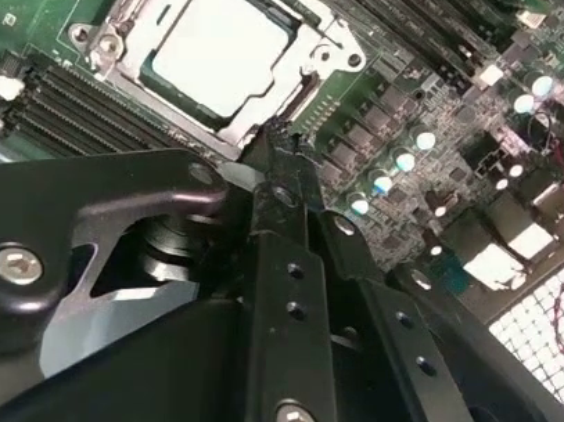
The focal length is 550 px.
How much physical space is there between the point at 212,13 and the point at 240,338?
153 millimetres

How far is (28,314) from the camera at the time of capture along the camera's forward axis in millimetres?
65

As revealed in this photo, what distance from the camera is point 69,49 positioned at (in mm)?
211

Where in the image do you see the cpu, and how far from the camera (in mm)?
[218,42], 205 mm

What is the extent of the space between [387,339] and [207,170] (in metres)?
0.049

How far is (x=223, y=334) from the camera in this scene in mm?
81

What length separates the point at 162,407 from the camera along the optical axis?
0.214 ft

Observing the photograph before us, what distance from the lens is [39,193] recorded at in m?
0.081

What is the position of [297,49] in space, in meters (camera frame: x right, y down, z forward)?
(0.006, -0.062, 0.209)

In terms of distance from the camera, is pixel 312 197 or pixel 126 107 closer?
pixel 312 197

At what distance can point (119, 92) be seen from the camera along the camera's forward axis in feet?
0.728

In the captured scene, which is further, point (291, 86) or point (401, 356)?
point (291, 86)

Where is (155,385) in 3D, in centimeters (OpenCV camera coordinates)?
(-1.6, 2.1, 6.7)

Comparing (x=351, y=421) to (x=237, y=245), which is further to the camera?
(x=237, y=245)

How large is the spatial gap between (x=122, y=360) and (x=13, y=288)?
1.6 cm

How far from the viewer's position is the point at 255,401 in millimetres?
64

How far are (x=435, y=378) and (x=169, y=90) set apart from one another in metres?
0.171

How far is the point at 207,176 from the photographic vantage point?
11.0cm
